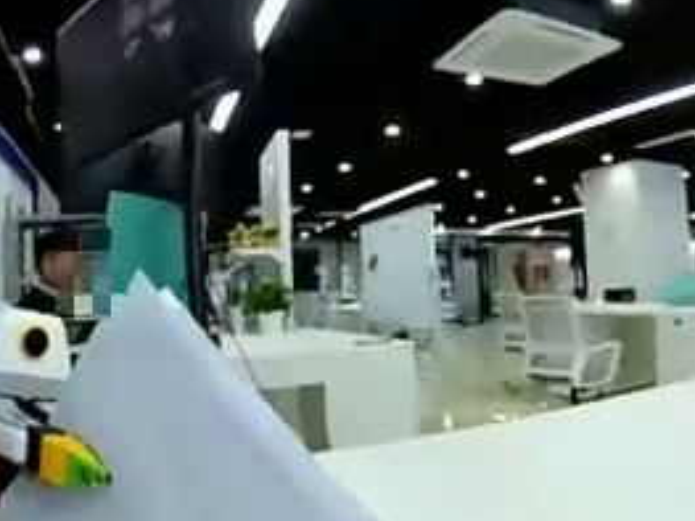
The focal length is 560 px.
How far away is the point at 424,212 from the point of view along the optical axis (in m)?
2.661

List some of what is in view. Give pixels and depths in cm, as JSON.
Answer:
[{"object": "dark monitor", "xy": [144, 27], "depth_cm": 88.2}, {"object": "held papers", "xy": [196, 503], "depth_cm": 25.0}]

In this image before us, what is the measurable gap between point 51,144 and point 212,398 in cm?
558.0

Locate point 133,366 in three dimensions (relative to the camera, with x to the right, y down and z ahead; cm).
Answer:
(-12.7, 5.8, 30.6)

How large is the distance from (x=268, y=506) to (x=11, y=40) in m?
4.287

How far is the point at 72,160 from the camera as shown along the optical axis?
1.050 meters

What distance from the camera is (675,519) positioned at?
1.215 ft

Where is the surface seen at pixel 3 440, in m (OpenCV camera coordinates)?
(-0.224, 0.105, 0.295)

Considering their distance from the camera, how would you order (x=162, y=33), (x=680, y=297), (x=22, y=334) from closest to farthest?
(x=22, y=334), (x=162, y=33), (x=680, y=297)

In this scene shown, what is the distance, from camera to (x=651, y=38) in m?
3.433

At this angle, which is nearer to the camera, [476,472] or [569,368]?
[476,472]

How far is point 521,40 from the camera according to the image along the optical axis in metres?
3.136

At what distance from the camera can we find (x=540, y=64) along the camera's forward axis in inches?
136.63

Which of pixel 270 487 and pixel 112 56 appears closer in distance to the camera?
pixel 270 487

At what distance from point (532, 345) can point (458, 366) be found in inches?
62.19

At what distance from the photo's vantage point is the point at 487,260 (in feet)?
17.806

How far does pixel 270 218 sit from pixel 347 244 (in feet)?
5.521

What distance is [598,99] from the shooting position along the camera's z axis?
450.8 centimetres
